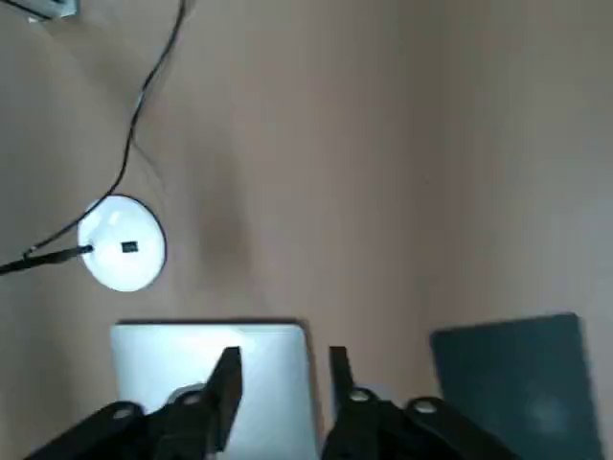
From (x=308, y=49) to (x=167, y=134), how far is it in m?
0.213

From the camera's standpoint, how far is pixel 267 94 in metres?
0.447

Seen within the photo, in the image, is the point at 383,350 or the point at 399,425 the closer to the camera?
the point at 399,425

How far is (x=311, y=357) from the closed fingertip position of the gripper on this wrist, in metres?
0.354

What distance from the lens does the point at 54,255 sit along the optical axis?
1.578 feet

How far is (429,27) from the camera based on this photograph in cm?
39.2

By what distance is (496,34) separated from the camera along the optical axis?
37.8cm

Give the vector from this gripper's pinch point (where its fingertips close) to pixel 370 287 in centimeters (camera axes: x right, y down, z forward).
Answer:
(8.5, 1.4, 30.0)

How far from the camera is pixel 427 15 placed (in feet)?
1.282

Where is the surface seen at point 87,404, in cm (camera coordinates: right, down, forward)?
(-36.2, 28.5, 60.6)

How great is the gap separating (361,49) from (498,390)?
0.426 metres

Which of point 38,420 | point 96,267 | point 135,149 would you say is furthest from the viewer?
point 38,420

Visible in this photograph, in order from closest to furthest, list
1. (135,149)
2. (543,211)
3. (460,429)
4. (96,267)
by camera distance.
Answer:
(460,429)
(543,211)
(135,149)
(96,267)

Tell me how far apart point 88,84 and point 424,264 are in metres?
0.504

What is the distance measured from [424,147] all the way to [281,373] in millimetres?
341

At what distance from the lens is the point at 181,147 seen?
1.593ft

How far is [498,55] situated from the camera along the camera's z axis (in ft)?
1.249

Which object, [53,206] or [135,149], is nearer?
[135,149]

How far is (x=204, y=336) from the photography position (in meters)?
0.518

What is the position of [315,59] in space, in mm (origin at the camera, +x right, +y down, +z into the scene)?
(9, -198, 426)

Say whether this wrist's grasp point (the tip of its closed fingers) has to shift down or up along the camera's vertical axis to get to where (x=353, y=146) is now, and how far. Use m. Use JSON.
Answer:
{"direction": "up", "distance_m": 0.154}

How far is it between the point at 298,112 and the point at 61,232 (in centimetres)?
39.8

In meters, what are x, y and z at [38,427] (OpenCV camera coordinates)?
(-0.469, 0.343, 0.644)

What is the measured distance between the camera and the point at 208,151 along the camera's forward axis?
47.7 cm

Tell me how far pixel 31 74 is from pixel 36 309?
0.360 m

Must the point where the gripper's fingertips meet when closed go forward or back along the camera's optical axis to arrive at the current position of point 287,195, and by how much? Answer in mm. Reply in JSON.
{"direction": "forward", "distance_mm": 306}
